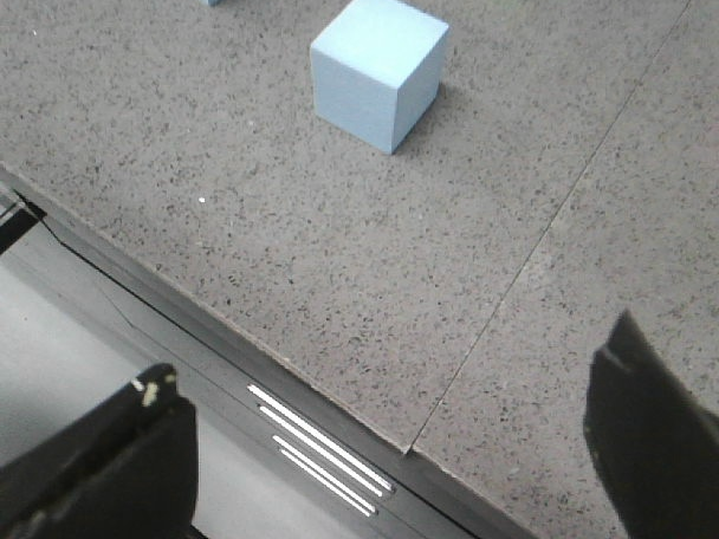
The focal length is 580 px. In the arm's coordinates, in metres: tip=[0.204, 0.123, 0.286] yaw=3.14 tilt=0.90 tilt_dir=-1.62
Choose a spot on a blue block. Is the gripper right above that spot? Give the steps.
Blue block: pixel (376, 60)
Where the gripper would land: (369, 512)
Gap right in the image ≈ 0.005 m
Gap up in the image ≈ 0.221 m
Image right, in the arm's axes = (cos(yaw), sin(yaw)) = (cos(3.14), sin(3.14)) = (-1.000, 0.002)
Image up, in the arm's axes = (-sin(yaw), cos(yaw)) = (-0.002, -1.000)
Move = gap right × image right + gap up × image up = 0.005 × (-1.000, 0.002) + 0.221 × (-0.002, -1.000) = (-0.005, -0.221) m
New position = tip + move = (0.204, 0.123) + (-0.005, -0.221) = (0.199, -0.098) m
Length of the move = √((-0.005)² + (-0.221)²) = 0.221 m
Lined up (within 0.02 m)? 0.221 ≥ 0.02, so no
